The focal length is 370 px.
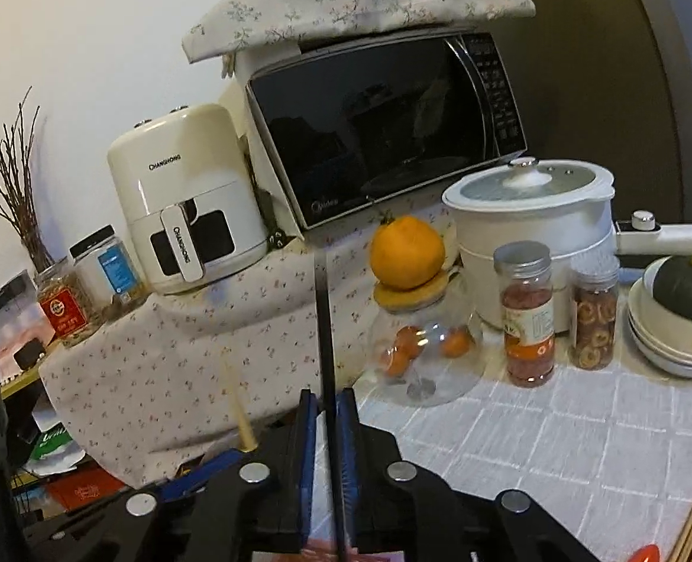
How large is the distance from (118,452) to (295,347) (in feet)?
1.358

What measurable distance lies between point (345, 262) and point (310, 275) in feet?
0.204

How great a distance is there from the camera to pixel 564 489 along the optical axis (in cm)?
22.9

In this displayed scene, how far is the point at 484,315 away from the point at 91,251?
63.4 centimetres

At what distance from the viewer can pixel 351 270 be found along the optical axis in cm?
61.1

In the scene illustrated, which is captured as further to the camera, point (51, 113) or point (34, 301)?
point (34, 301)

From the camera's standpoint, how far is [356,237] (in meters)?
0.596

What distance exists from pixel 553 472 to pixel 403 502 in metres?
0.278

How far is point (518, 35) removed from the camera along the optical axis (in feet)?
1.983

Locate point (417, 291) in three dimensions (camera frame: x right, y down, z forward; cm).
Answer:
(7.3, 1.0, 36.7)

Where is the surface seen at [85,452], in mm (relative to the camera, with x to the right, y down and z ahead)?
(-514, 331, 523)

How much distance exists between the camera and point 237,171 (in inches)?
22.71

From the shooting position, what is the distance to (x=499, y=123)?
568 millimetres

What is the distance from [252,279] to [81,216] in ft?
1.671

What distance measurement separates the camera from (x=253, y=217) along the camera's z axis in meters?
0.599

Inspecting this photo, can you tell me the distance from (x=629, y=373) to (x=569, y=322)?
0.096m

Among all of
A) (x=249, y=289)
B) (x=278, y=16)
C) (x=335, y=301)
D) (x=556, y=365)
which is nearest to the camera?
(x=556, y=365)

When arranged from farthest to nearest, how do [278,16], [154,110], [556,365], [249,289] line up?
[154,110] → [249,289] → [278,16] → [556,365]

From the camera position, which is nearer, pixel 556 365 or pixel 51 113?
pixel 556 365

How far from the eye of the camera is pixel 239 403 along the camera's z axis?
23.34 inches

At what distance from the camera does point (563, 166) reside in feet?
1.412

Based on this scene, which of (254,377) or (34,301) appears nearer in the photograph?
(254,377)

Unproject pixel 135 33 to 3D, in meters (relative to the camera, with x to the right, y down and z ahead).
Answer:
(-0.479, -0.602, 0.604)
